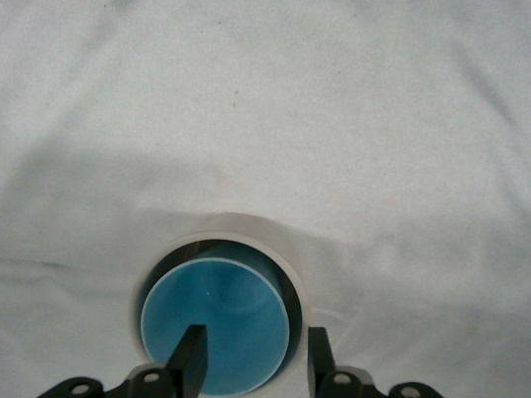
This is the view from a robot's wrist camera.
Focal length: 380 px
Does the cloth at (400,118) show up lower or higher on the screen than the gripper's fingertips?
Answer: The cloth at (400,118) is higher in the image.
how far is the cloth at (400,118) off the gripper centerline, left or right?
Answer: Roughly 9.1 centimetres right for the cloth.
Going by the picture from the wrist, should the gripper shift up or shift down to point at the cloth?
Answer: Move the hand up.
